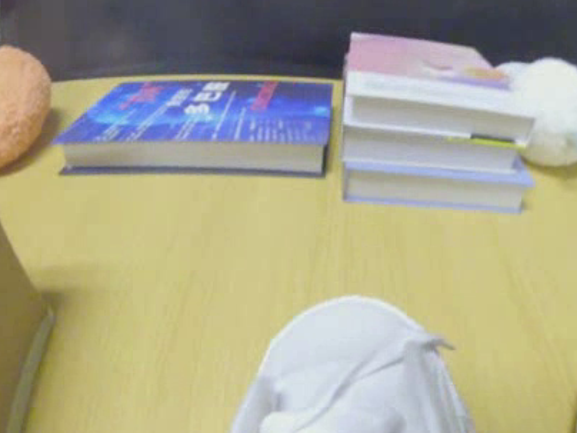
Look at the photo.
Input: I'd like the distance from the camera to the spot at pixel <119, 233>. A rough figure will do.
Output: I'd estimate 36 cm.
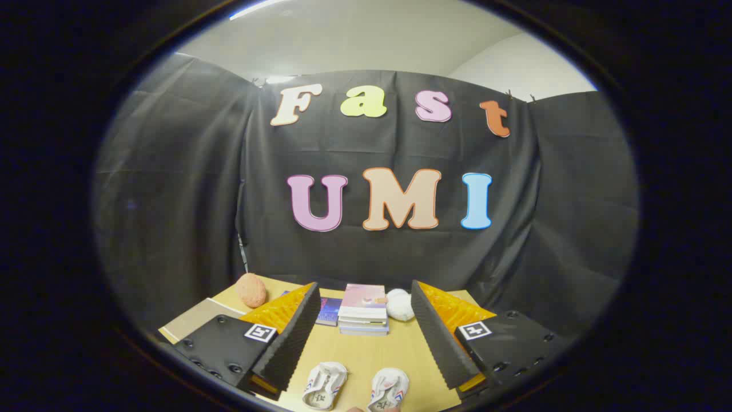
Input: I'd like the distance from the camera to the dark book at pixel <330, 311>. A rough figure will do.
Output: I'd estimate 59 cm.
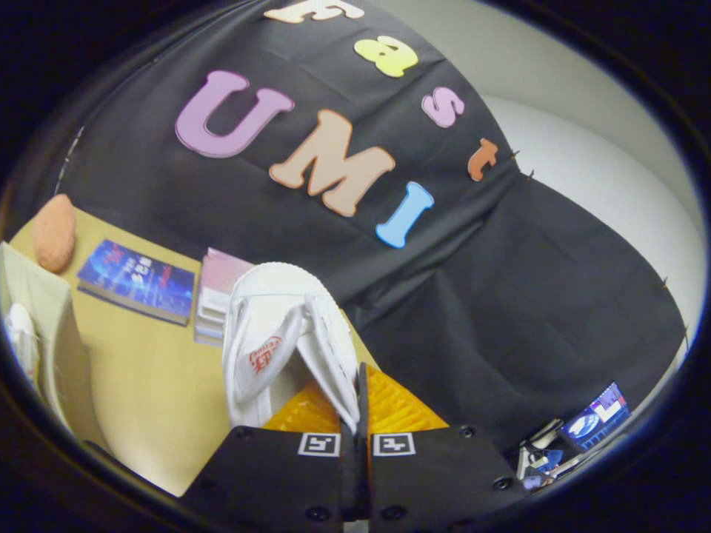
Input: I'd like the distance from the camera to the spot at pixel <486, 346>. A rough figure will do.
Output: I'd estimate 91 cm.
